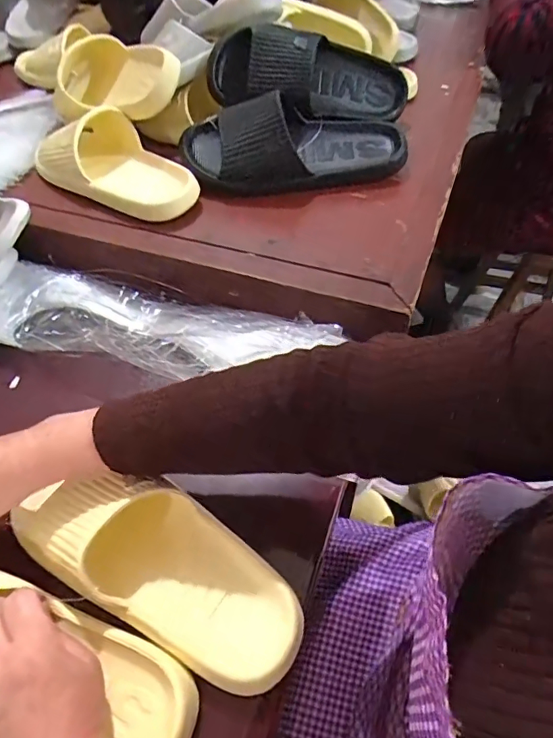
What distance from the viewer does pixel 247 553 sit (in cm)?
37.4

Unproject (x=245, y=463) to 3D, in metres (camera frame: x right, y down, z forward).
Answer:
(-0.023, 0.070, 0.359)

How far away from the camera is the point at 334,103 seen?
2.173 feet

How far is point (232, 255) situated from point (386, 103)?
0.362m

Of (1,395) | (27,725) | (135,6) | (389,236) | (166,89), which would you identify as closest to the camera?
(27,725)

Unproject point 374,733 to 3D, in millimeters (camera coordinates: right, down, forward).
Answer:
(85, 316, 423)

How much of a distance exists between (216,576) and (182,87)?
1.959 ft

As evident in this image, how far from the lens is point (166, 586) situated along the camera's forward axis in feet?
1.185

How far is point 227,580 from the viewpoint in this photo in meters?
0.367

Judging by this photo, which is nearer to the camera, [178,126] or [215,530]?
[215,530]

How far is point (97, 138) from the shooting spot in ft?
2.111

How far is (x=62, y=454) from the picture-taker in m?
0.344

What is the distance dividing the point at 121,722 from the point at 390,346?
298 mm

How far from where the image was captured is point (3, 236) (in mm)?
513

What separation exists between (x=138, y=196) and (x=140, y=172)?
0.092 feet

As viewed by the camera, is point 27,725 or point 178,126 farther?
point 178,126

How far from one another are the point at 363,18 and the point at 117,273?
540mm

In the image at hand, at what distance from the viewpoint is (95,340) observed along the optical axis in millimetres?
499

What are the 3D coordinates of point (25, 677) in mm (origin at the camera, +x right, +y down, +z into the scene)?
(-142, 174, 275)

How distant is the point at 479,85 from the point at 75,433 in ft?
2.964

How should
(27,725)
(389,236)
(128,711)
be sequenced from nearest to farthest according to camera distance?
(27,725), (128,711), (389,236)

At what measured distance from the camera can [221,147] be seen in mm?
570

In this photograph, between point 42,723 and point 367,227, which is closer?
point 42,723
